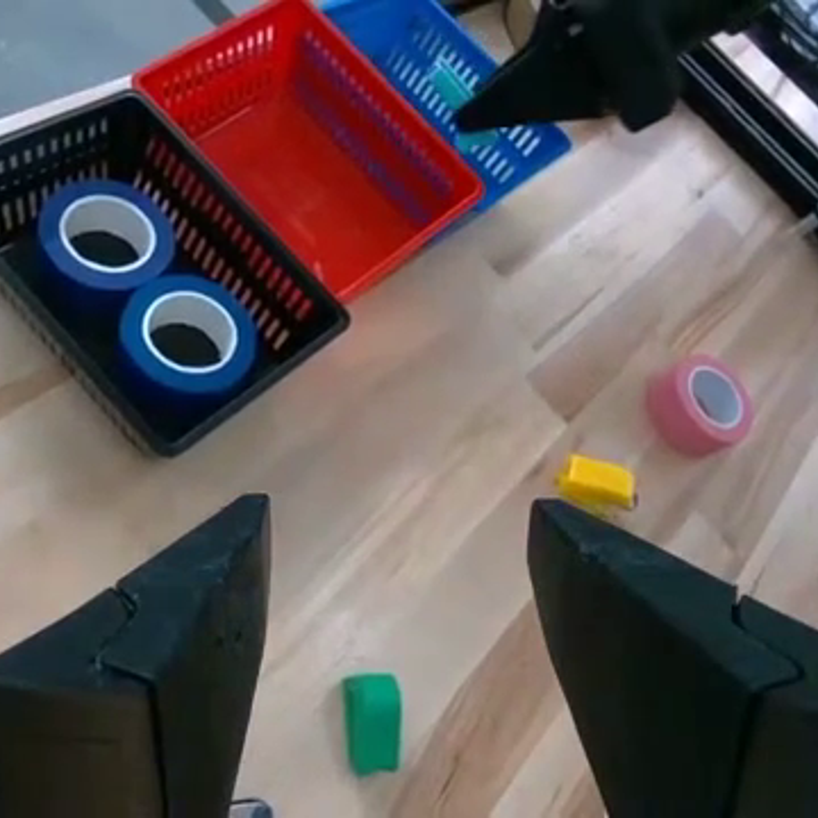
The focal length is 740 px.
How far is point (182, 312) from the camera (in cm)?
34.9
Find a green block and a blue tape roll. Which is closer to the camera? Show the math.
Green block: pixel (369, 689), depth: about 30.4 cm
Blue tape roll: pixel (92, 205), depth: about 34.9 cm
Comparison: 30.4 < 34.9
Closer to the camera: green block
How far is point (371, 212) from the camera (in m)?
0.430
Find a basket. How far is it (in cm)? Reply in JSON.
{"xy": [112, 139], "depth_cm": 35.5}
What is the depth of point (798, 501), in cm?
48.3
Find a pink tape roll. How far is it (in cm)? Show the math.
Pixel: (698, 398)
Edge pixels: (675, 364), (723, 447)
Apparent size = sqrt((723 - 675)^2 + (447 - 364)^2) = 96 px
True size: about 5.8 cm
Depth = focal length * true size / apparent size = 740 * 5.8 / 96 = 44.7 cm
